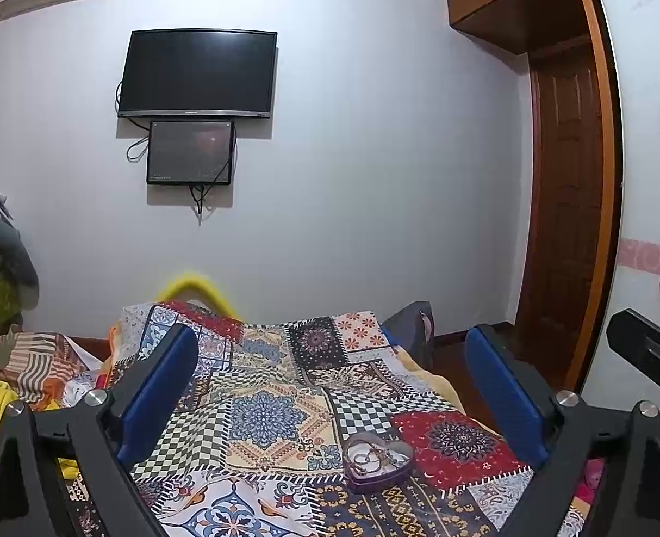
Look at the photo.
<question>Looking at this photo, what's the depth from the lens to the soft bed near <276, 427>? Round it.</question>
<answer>That's 48 centimetres.</answer>
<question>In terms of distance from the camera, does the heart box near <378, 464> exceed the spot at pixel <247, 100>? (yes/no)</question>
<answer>no</answer>
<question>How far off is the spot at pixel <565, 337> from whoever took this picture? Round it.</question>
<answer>The camera is 167 centimetres from the spot at pixel <565, 337>.</answer>
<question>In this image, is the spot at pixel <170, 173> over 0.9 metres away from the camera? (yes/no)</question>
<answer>yes</answer>
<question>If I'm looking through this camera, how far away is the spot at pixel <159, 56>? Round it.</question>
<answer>Roughly 114 centimetres from the viewpoint.</answer>
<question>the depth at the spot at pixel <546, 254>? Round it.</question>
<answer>Somewhere near 184 centimetres.</answer>
